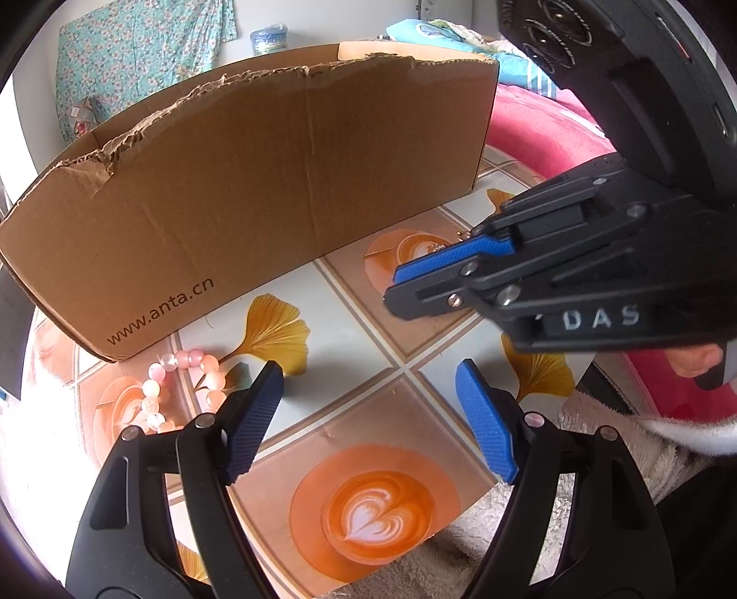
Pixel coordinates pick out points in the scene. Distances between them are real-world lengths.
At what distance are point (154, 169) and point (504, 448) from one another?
5.81 inches

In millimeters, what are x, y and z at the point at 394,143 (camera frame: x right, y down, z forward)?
(12, -79, 134)

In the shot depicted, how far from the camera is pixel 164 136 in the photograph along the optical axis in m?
0.068

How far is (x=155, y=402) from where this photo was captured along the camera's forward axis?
10.4 centimetres

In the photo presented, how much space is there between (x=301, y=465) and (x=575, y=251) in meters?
0.122

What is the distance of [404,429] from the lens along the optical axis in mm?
106

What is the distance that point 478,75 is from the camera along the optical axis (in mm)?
124

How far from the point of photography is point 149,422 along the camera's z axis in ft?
0.321

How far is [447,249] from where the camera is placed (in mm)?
120

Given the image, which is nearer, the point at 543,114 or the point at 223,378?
the point at 223,378

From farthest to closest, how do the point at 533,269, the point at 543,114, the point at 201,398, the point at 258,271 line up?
the point at 543,114 → the point at 258,271 → the point at 201,398 → the point at 533,269

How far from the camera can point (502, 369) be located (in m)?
0.121

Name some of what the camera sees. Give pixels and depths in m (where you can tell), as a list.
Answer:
- table (350, 332): 0.135 m
- pink bead bracelet (184, 383)
- box (258, 184): 0.109 m
- pink blanket (543, 124): 0.271 m

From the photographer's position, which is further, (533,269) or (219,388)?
(219,388)

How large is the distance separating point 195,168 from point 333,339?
0.098 m

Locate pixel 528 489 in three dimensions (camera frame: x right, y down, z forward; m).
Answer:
(0.037, 0.046, 0.046)

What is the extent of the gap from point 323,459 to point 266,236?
4.16 inches

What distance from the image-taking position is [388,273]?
6.23 inches
